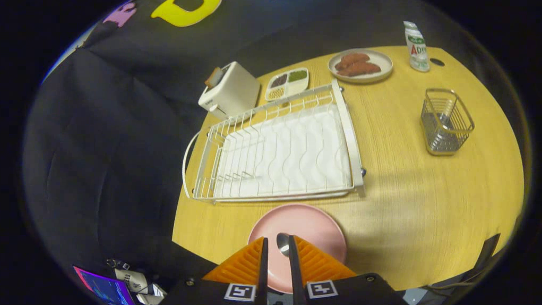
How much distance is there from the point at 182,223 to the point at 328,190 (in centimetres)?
52.4

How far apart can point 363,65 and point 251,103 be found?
37.3 centimetres

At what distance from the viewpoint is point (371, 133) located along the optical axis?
0.313 m

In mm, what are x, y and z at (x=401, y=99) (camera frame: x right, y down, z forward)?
(298, -154, 302)

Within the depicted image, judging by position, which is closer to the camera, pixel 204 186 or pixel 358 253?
pixel 358 253

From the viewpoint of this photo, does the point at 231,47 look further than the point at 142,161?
No

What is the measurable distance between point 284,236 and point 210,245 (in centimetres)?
25.1

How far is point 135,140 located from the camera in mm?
701

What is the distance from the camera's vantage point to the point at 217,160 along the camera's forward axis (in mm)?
522

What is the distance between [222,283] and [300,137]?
1.195 ft

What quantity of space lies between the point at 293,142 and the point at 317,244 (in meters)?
0.255

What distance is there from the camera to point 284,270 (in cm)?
25.5

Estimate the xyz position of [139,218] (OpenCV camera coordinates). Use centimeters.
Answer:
(-70.2, 36.9, 65.3)

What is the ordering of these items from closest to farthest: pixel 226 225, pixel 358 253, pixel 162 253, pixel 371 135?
pixel 358 253
pixel 371 135
pixel 226 225
pixel 162 253

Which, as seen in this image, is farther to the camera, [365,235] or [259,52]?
[259,52]

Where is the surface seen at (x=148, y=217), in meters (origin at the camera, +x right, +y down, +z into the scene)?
(-0.665, 0.374, 0.701)

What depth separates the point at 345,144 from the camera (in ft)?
1.056

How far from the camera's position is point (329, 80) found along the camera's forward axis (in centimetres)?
45.7

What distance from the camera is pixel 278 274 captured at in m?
0.253

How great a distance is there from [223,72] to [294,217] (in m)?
0.545

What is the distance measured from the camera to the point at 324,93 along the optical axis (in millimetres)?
438

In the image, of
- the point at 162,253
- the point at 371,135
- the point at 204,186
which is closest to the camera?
the point at 371,135

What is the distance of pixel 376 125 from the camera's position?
314 mm
